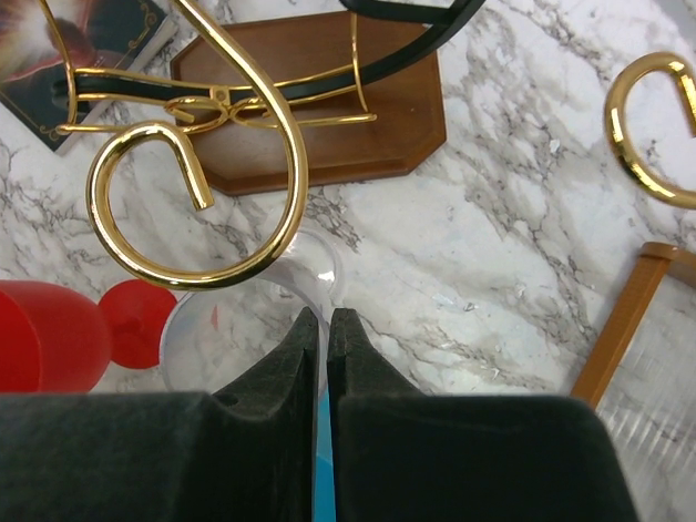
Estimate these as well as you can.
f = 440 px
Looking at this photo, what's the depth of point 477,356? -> 36.0 cm
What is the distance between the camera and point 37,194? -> 36.1 cm
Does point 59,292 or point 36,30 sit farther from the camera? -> point 36,30
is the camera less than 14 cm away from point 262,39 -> nope
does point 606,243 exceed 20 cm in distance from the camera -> yep
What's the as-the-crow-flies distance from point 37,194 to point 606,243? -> 47.7 cm
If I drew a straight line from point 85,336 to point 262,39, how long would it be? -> 26.1 cm
